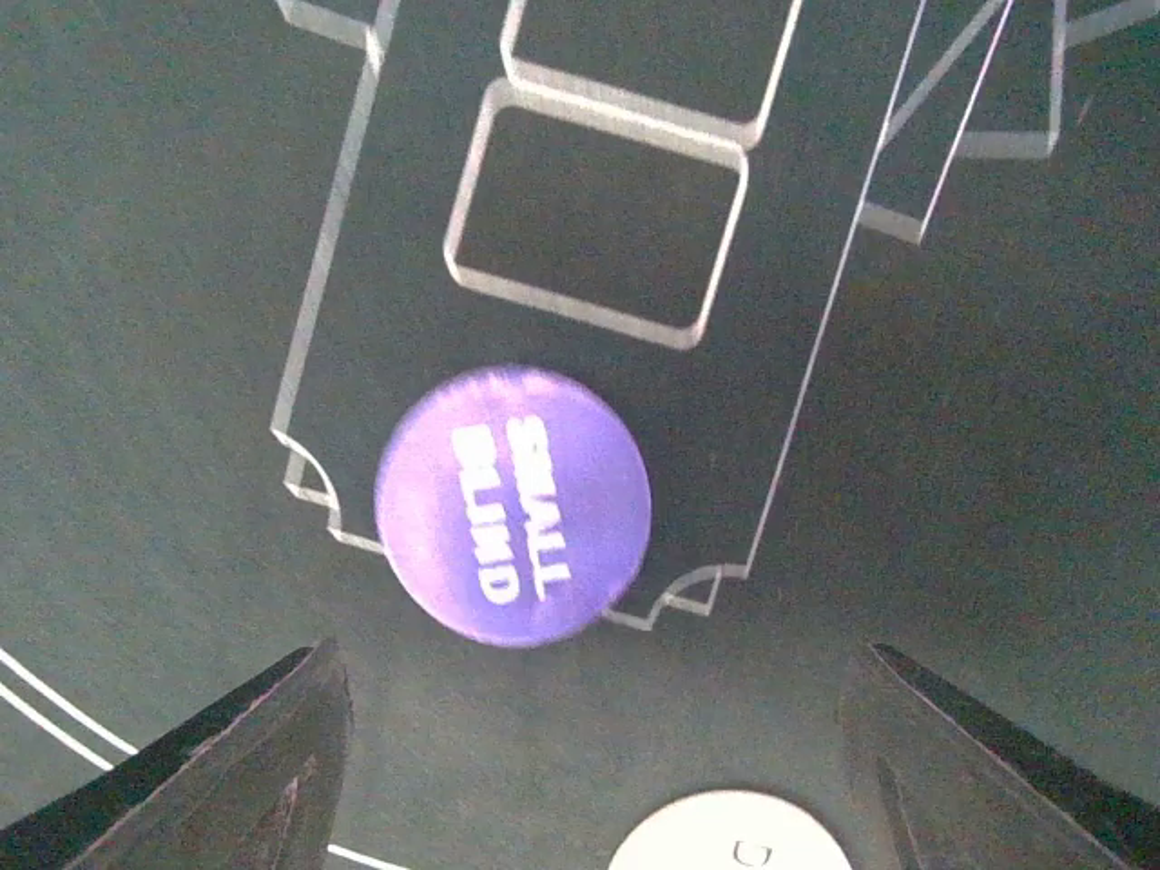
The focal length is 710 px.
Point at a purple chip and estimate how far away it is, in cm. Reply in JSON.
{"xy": [513, 502], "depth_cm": 12.1}
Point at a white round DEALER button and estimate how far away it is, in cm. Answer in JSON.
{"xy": [715, 829], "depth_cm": 12.8}
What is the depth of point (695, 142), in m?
0.120
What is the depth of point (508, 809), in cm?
12.9
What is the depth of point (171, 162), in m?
0.121
